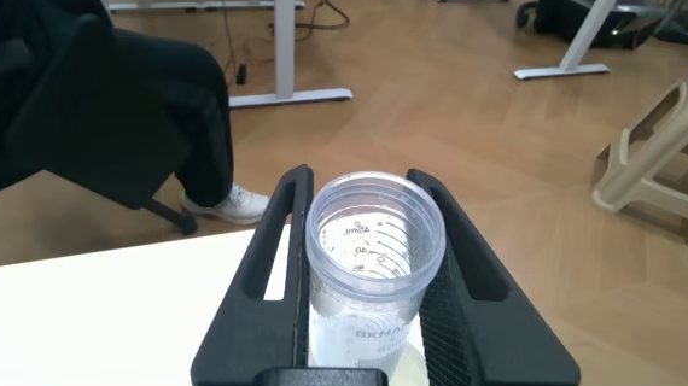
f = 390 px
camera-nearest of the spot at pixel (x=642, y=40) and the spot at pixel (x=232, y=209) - the spot at pixel (x=232, y=209)
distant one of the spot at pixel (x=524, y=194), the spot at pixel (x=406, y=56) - the spot at pixel (x=406, y=56)
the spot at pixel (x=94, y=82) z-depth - 0.6 m
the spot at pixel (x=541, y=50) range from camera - 2.2 m
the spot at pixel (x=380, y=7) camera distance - 2.4 m
